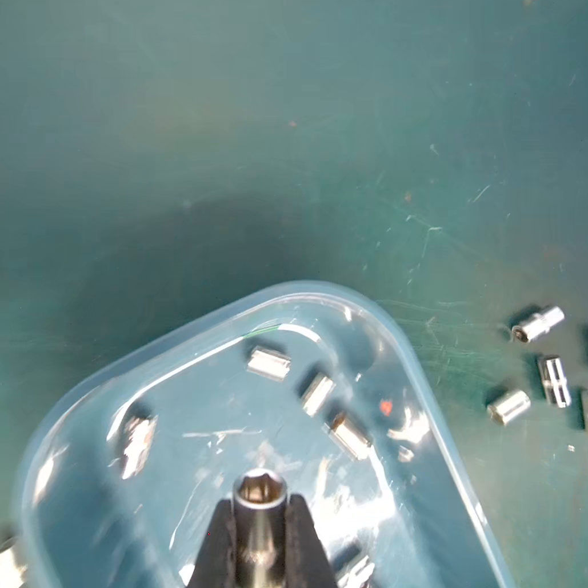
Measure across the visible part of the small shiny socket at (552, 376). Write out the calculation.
Real size ≈ 3.1 cm
Edges: (547, 356), (561, 408)
Size in the image = sqrt((561 - 547)^2 + (408 - 356)^2) = 54 px
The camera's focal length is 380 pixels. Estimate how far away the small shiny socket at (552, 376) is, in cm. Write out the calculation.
Distance from the camera = focal length * real size / size in the image = 380 * 3.1 / 54 = 21.8 cm
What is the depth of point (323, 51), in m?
0.225
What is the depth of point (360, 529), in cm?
21.7
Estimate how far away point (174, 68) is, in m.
0.216
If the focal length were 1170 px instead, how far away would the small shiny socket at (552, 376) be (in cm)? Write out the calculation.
Distance from the camera = focal length * real size / size in the image = 1170 * 3.1 / 54 = 67.2 cm
